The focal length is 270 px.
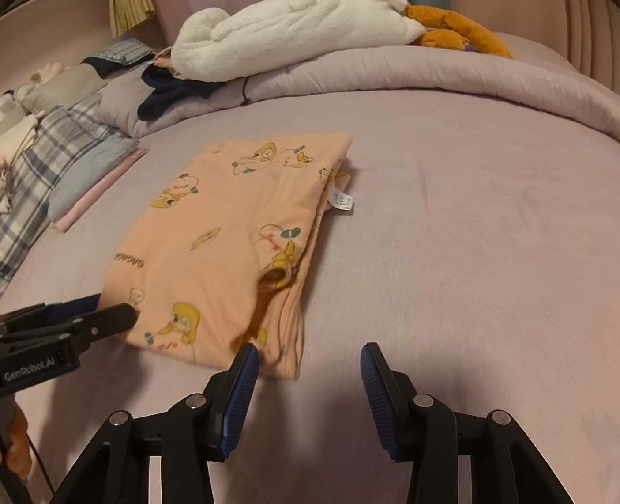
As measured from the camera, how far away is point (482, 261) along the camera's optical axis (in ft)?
0.473

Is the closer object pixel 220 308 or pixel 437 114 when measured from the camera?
pixel 220 308

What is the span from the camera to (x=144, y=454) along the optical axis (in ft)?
0.180

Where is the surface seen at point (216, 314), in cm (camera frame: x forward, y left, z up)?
(13.4, 4.9, -3.2)

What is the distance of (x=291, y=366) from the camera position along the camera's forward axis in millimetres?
125

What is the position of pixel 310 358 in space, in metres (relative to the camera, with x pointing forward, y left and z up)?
(0.130, 0.000, -0.053)

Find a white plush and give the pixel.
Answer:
[295,30]

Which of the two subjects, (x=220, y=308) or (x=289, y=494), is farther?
(x=220, y=308)

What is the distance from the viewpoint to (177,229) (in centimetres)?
19.9

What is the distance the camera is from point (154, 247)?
19.1 cm

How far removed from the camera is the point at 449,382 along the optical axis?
0.104 meters

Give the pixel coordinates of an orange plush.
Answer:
[458,25]

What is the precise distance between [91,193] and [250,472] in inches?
22.64

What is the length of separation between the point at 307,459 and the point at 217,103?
664mm

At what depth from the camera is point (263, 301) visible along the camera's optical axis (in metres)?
0.136

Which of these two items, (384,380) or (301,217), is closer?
(384,380)

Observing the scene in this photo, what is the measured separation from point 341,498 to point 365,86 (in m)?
0.527

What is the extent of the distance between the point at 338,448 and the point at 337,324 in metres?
0.064

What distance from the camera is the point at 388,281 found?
0.151 metres
